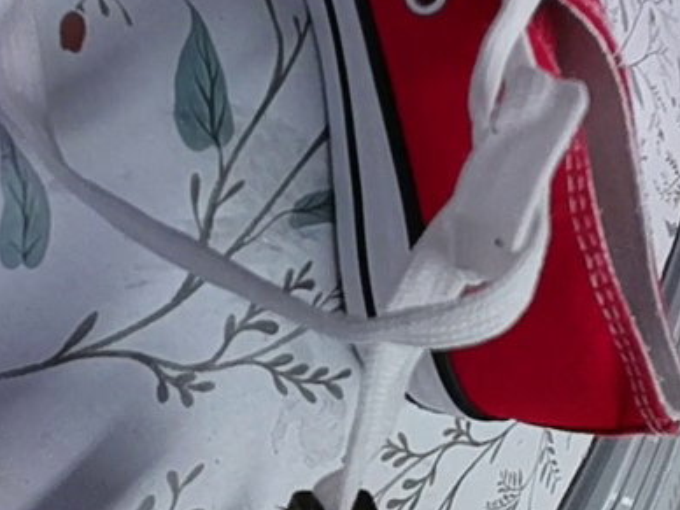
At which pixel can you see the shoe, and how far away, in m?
[528, 132], 0.079 m

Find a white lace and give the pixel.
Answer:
(391, 377)

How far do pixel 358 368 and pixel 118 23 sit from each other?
0.099m

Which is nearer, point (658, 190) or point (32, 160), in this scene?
point (32, 160)

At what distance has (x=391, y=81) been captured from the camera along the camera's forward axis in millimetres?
116

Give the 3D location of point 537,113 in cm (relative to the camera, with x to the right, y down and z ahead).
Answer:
(2.8, -2.0, 8.0)

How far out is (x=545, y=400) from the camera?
122mm

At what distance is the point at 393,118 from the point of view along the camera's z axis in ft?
0.393

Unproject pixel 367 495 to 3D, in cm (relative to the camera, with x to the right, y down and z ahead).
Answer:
(0.4, 3.9, 9.2)

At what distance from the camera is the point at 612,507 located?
0.888 feet

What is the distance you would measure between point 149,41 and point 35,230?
0.145 feet

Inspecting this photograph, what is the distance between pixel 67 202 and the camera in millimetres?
101

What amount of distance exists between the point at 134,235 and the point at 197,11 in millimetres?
50

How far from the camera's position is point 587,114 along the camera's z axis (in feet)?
0.380

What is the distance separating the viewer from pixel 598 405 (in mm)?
117

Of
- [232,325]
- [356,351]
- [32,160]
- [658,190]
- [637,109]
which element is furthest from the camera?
[658,190]

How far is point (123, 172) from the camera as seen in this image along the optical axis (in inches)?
4.27

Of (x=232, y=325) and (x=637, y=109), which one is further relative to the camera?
(x=637, y=109)

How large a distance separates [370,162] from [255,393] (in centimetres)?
5.7
